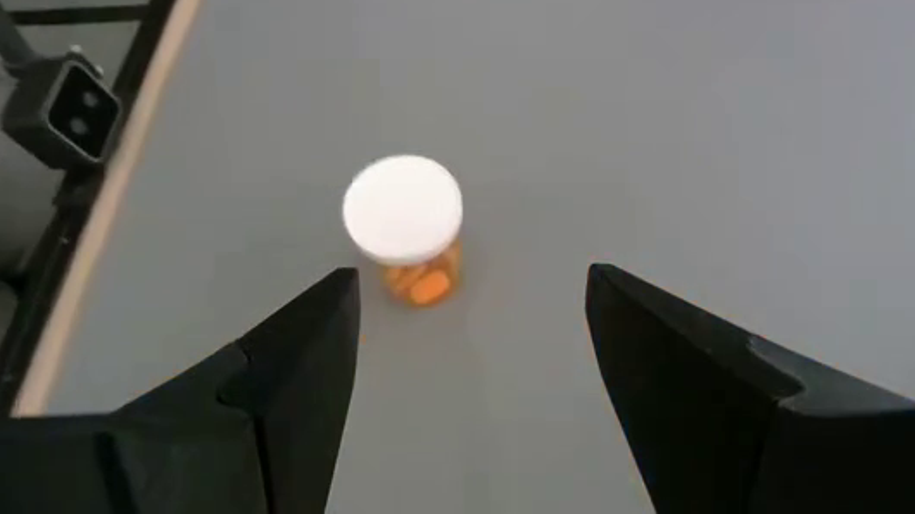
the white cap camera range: 23.2 centimeters
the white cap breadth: 4.8 centimeters
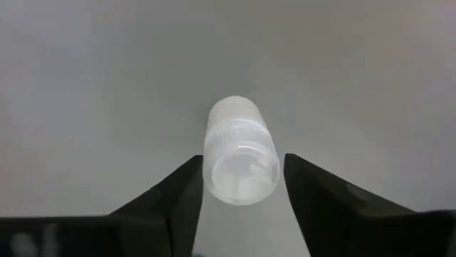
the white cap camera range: 9.8 centimeters
